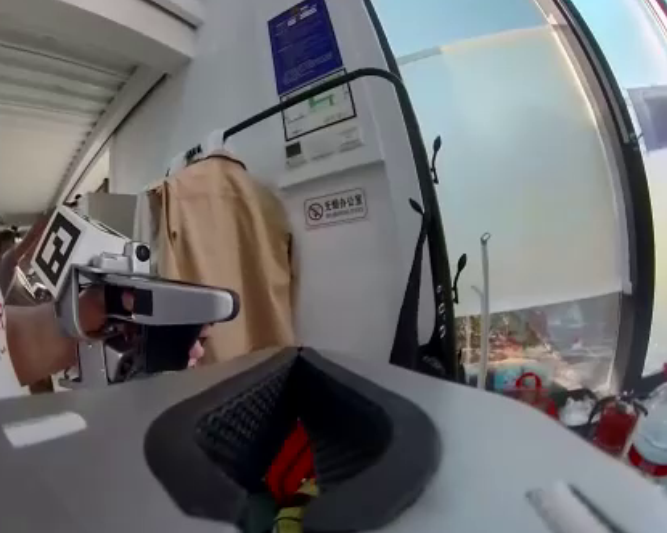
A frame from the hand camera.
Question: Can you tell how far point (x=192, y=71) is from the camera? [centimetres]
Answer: 105.1

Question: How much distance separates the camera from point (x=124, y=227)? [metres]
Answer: 1.169

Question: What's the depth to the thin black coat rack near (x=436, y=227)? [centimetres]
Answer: 54.9

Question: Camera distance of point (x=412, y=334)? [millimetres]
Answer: 541

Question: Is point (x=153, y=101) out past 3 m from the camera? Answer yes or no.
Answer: No

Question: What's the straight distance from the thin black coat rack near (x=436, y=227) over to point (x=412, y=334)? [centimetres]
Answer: 25.2

